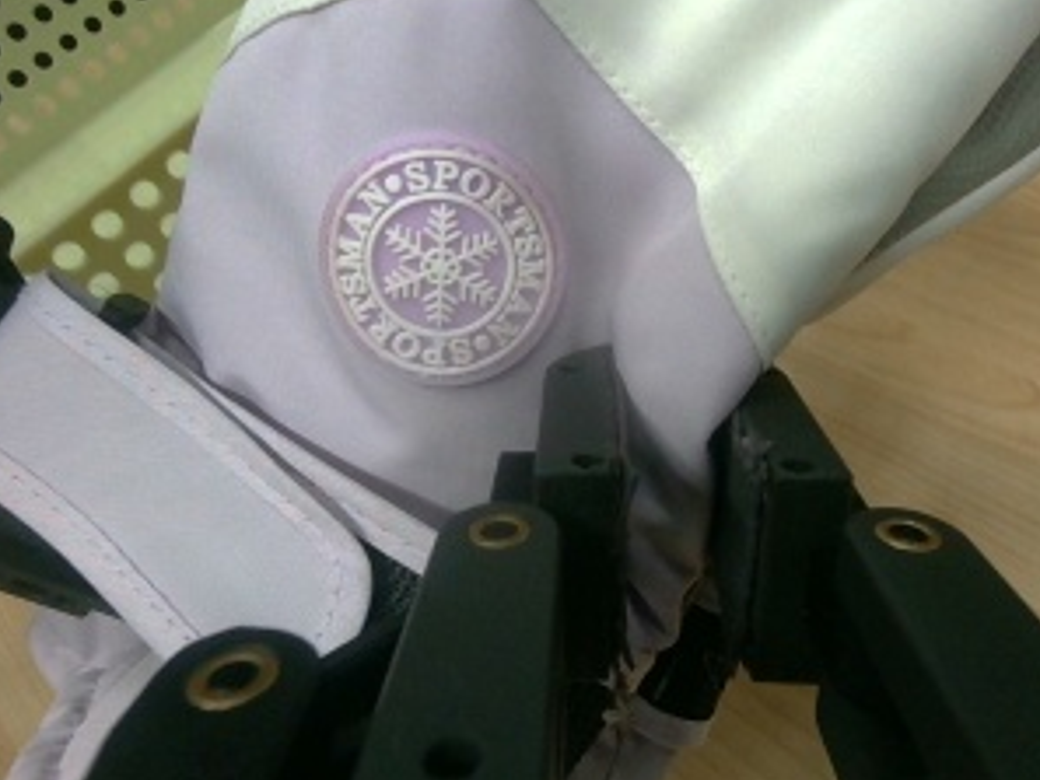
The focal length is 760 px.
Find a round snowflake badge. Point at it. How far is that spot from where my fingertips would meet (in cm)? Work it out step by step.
Where the fingertips would meet: at (643, 425), depth ~ 11.2 cm
Round snowflake badge: at (439, 246), depth ~ 8.4 cm
Ahead = object depth - fingertip depth = 8.4 - 11.2 = -2.8 cm
Right of the fingertips ~ -2.5 cm
Down from the fingertips ~ -2.1 cm
Distance = sqrt(ahead**2 + right**2 + down**2) = sqrt((-2.8)**2 + (-2.5)**2 + (-2.1)**2) = 4.3 cm
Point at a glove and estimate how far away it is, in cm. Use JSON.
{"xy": [544, 159], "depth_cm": 8.3}
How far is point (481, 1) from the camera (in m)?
0.079
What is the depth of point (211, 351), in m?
0.095
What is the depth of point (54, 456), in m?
0.090
